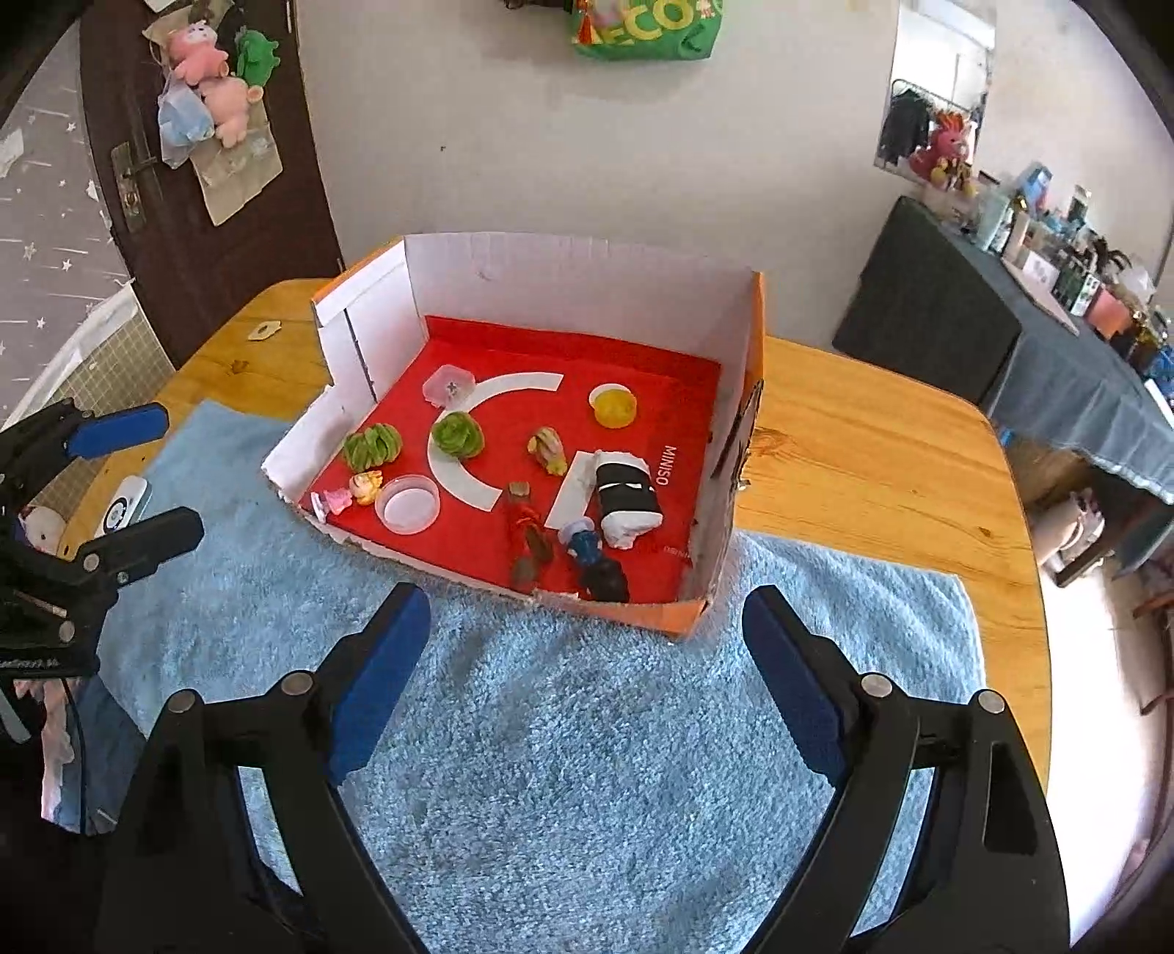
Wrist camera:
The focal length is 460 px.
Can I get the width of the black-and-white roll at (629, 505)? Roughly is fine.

approximately 3 centimeters

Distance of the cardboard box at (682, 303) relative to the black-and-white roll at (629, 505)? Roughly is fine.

approximately 14 centimeters

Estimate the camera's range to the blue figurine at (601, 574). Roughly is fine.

approximately 23 centimeters

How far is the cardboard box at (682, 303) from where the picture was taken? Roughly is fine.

approximately 28 centimeters

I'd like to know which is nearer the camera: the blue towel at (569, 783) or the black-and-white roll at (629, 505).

the blue towel

